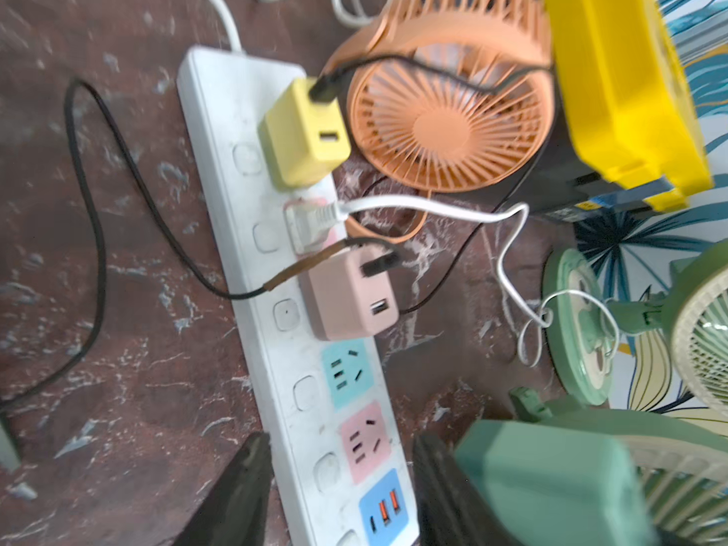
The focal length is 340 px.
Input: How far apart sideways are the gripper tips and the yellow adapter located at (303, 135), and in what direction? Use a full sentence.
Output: The side-to-side move that centers the gripper on the yellow adapter located at (303, 135) is 1.8cm to the left.
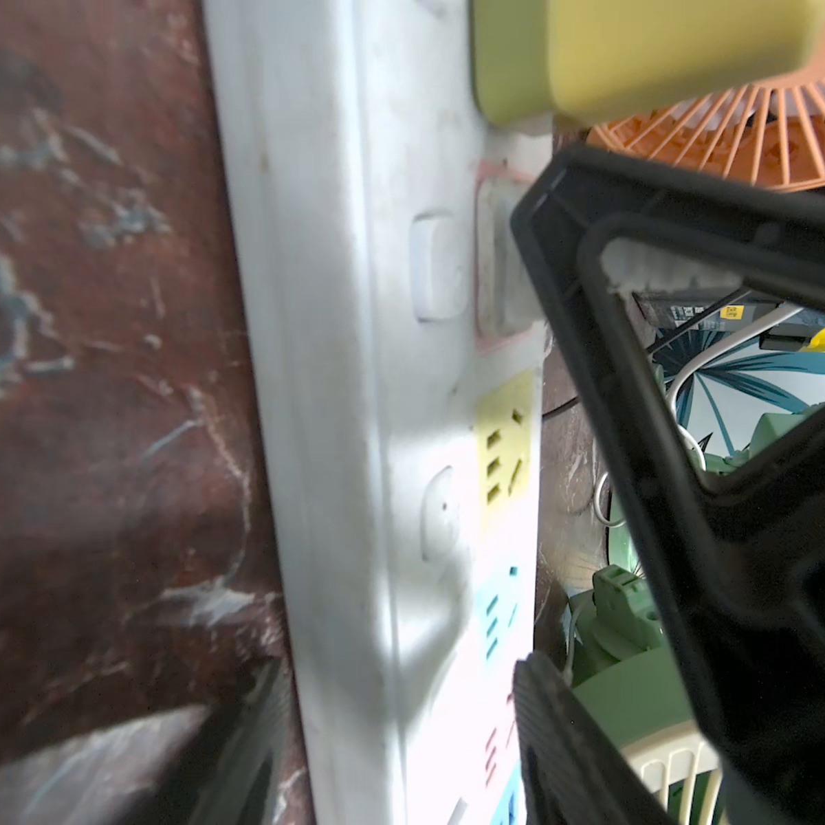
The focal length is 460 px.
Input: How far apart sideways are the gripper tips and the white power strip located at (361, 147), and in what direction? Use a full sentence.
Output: The side-to-side move that centers the gripper on the white power strip located at (361, 147) is 0.5cm to the left.
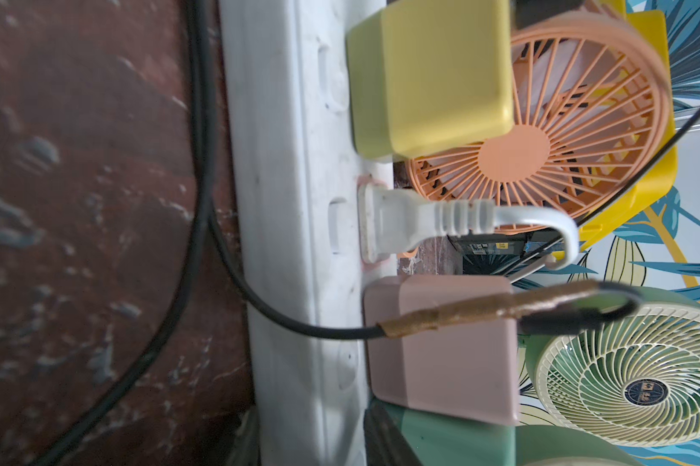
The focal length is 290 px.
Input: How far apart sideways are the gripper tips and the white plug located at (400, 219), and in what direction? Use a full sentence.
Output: The side-to-side move that centers the gripper on the white plug located at (400, 219) is 3.0cm to the right.
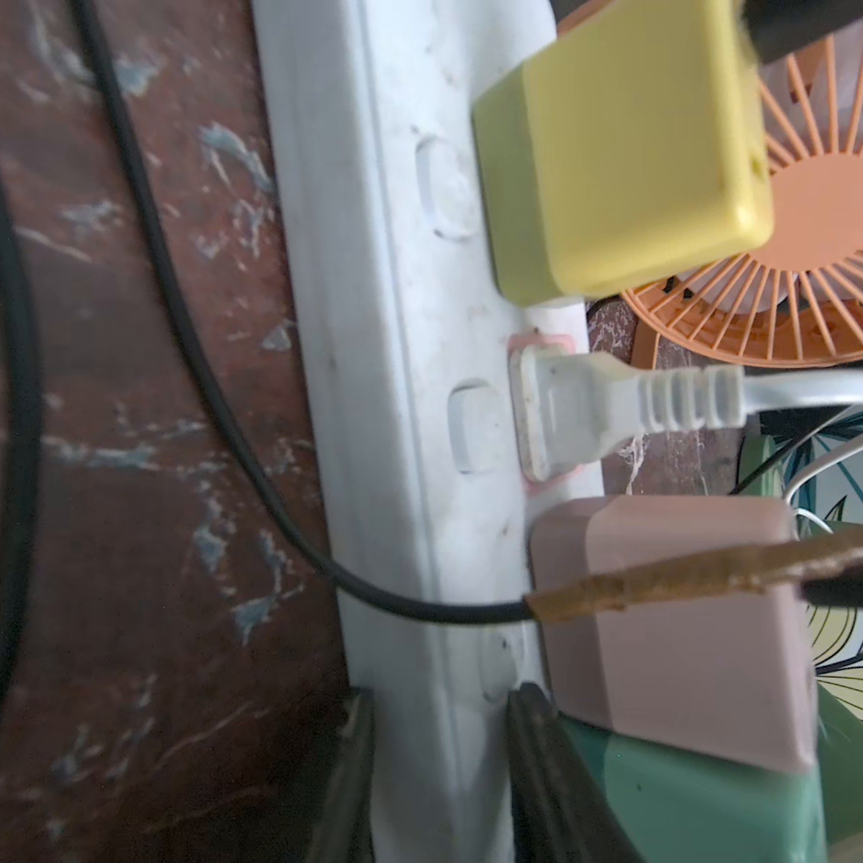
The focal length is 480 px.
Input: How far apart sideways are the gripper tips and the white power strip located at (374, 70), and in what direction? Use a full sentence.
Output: The side-to-side move that centers the gripper on the white power strip located at (374, 70) is 1.0cm to the left.
